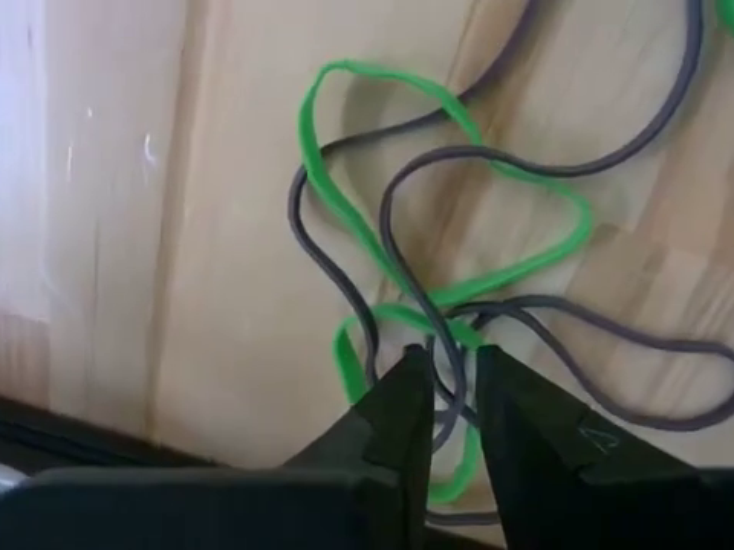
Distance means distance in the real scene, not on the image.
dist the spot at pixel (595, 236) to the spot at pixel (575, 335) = 3 cm.
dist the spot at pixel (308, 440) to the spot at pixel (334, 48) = 11 cm.
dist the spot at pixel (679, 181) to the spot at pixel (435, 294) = 6 cm.
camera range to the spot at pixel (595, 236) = 11 cm.
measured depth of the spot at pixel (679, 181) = 10 cm.
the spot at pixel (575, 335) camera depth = 12 cm.
